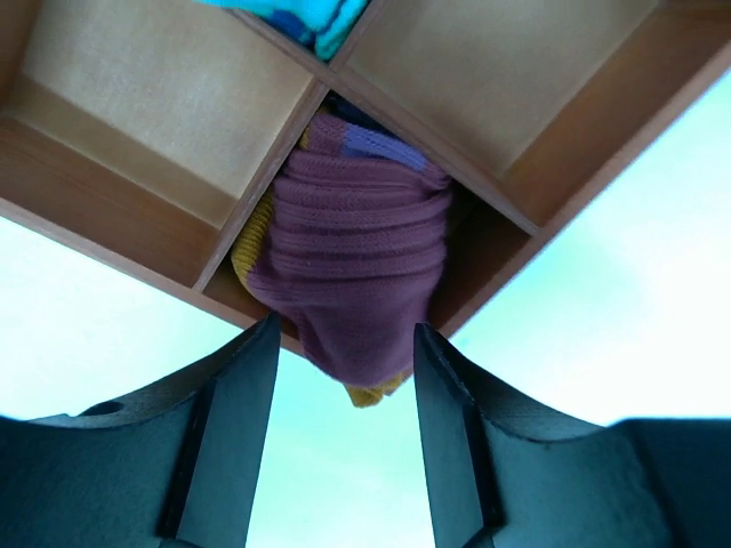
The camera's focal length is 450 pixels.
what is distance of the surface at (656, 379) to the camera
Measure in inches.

approx. 10.4 in

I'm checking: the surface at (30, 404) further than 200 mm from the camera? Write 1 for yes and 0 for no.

1

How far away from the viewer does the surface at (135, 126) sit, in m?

approx. 0.169 m

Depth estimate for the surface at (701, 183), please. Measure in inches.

approx. 7.7 in

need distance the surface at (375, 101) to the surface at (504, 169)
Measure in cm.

approx. 7.6 cm

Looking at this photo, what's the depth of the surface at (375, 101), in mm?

approx. 135 mm

